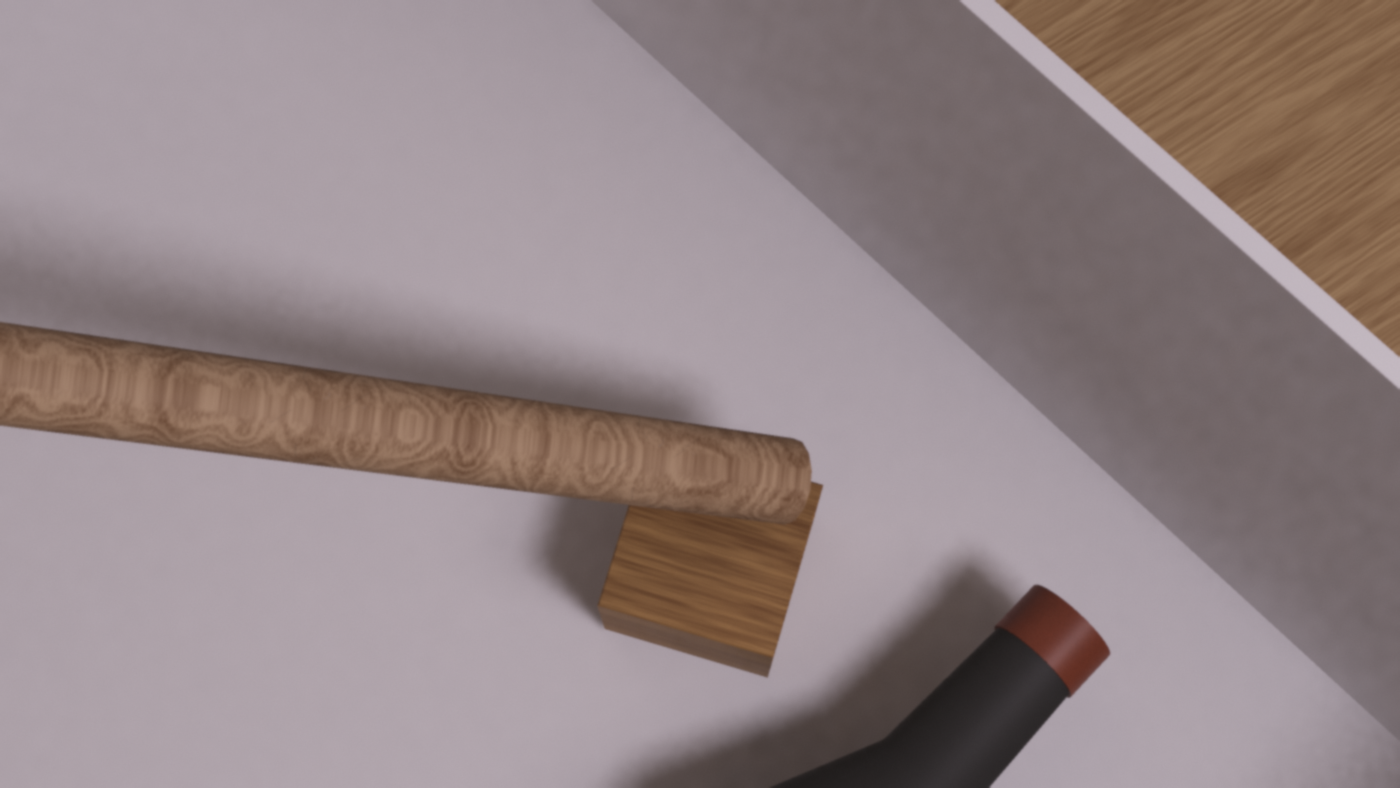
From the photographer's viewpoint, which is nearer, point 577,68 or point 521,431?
point 521,431

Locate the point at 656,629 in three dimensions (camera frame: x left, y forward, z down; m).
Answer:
(0.013, 0.667, 0.069)

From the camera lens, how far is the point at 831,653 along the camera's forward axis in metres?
0.704

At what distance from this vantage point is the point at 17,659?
70.3cm

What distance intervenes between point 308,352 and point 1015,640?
243 mm

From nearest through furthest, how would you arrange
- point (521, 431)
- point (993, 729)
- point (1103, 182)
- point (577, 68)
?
point (1103, 182) < point (521, 431) < point (993, 729) < point (577, 68)

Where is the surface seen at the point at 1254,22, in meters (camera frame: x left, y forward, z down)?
(-0.184, 0.755, -0.124)

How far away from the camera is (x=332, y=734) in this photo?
698 mm

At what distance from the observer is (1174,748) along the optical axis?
697 mm

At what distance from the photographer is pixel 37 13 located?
0.753 meters

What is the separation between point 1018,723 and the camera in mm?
649

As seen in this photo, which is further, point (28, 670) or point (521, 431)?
point (28, 670)

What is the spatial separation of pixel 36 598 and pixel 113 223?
0.123m

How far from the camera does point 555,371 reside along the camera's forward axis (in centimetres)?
72.4

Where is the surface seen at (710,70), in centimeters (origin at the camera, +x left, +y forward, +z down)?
(-0.3, 71.1, -10.1)

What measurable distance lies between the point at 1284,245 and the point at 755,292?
0.173 m

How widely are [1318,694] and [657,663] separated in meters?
0.204

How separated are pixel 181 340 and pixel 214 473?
0.045 metres

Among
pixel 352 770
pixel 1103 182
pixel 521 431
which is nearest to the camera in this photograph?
pixel 1103 182

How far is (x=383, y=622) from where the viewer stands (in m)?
0.706

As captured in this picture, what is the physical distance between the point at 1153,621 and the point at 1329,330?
8.60 inches

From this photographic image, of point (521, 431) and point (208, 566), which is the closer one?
point (521, 431)

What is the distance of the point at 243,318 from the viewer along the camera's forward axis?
0.728 meters
